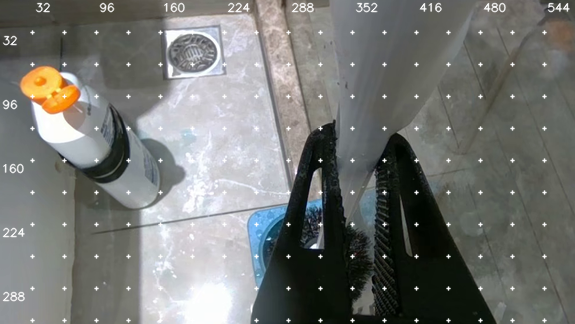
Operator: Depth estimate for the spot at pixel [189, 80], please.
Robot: approx. 64.8 centimeters
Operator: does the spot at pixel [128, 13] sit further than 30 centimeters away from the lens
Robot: yes
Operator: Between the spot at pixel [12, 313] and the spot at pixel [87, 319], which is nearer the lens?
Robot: the spot at pixel [12, 313]
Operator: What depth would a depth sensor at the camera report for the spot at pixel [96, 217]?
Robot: approx. 55.7 centimeters
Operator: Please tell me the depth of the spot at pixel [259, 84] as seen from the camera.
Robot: approx. 65.3 centimeters
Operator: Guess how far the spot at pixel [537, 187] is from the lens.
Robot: approx. 59.7 centimeters
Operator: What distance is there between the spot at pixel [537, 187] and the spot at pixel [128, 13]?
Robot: approx. 75.7 centimeters
